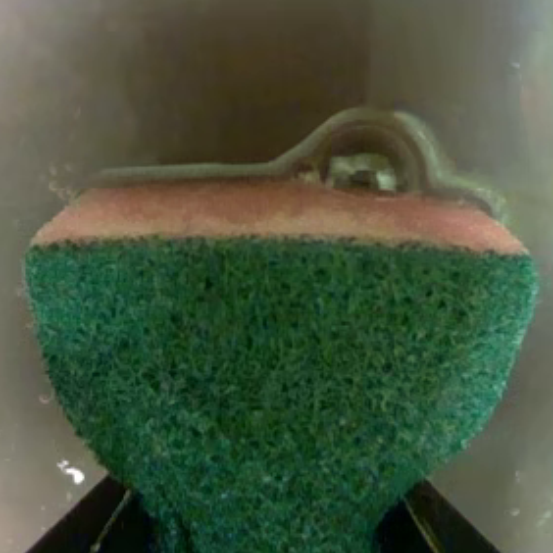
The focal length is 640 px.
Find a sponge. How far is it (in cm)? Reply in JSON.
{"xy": [283, 318], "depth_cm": 6.7}
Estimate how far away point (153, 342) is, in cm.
6.8
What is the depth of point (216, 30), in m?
0.08
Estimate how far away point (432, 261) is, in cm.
6.7
